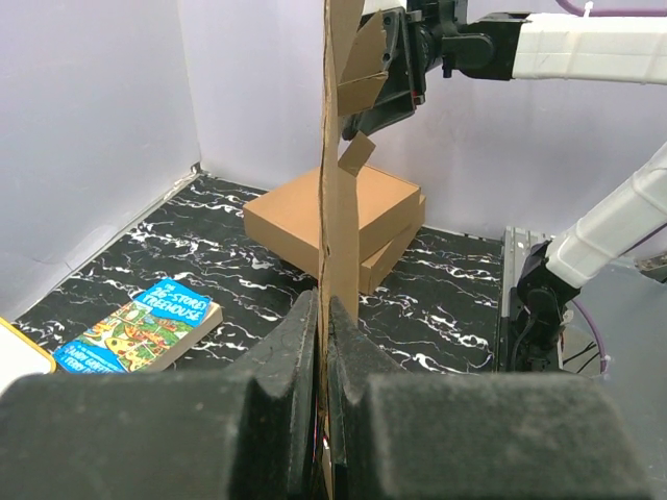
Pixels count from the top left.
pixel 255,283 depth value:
70.4 centimeters.
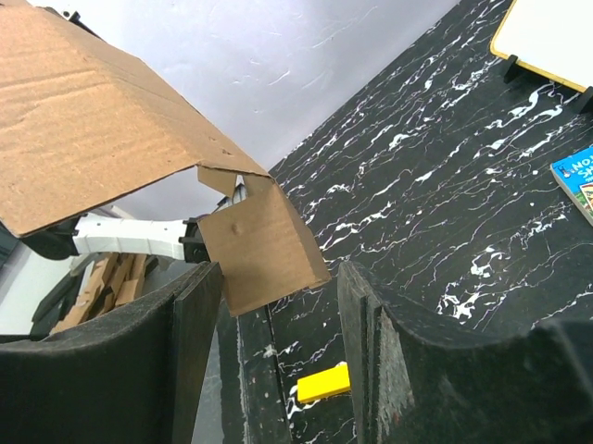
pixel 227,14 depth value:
75.1 centimeters.
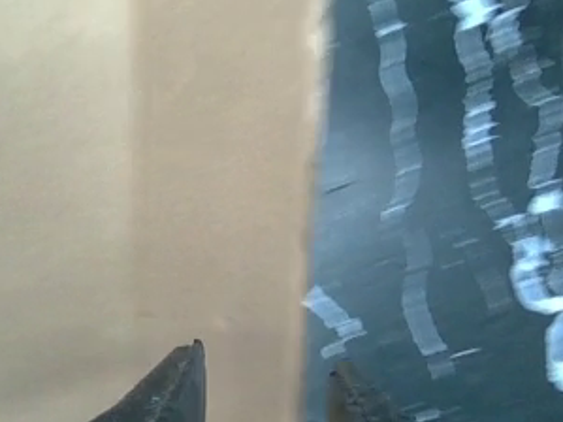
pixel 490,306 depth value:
25.3 centimeters.
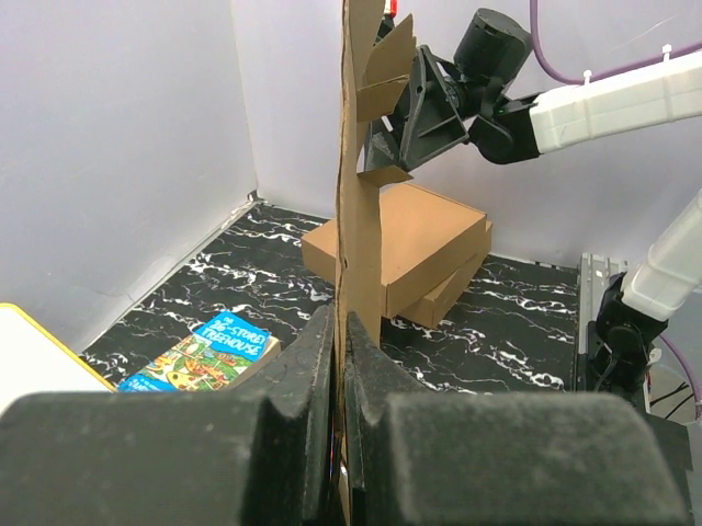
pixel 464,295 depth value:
75.1 centimeters.
